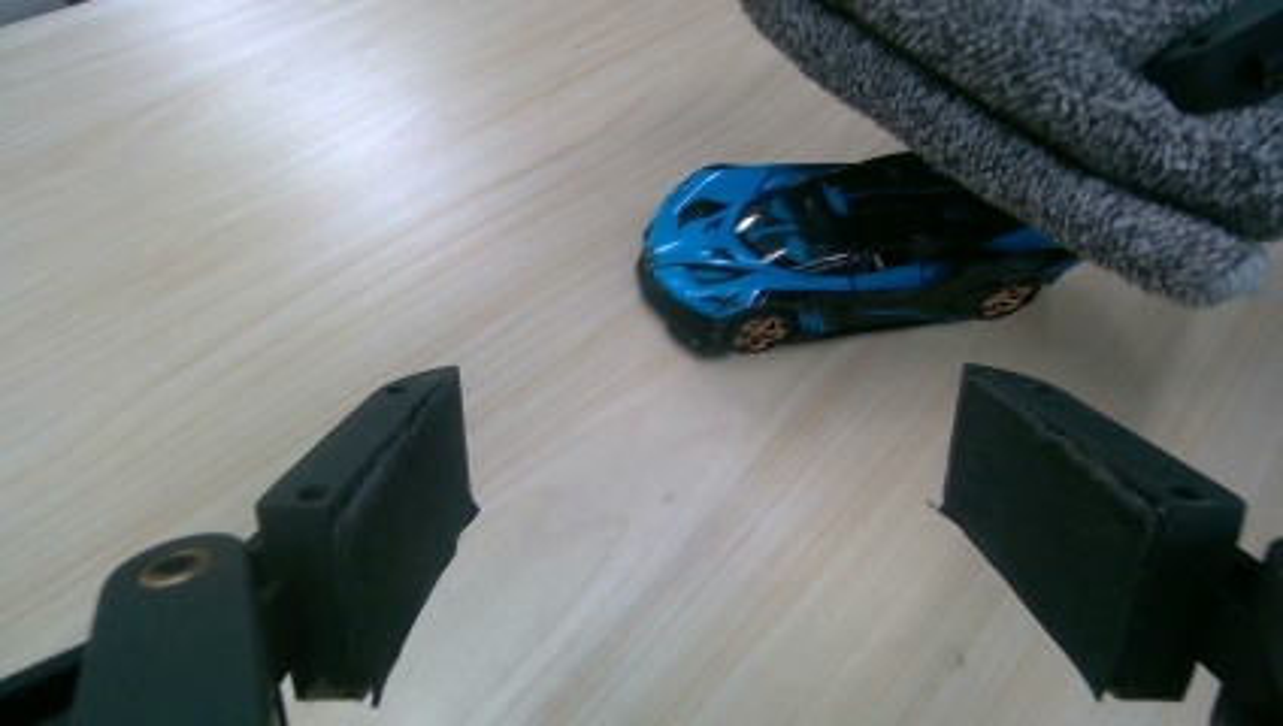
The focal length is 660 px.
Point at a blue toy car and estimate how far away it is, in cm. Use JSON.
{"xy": [824, 252], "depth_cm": 21.4}
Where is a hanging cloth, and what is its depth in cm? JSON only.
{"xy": [1057, 104], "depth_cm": 13.4}
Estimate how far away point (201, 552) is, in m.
0.065
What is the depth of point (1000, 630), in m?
0.175
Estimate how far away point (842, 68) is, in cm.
15.4
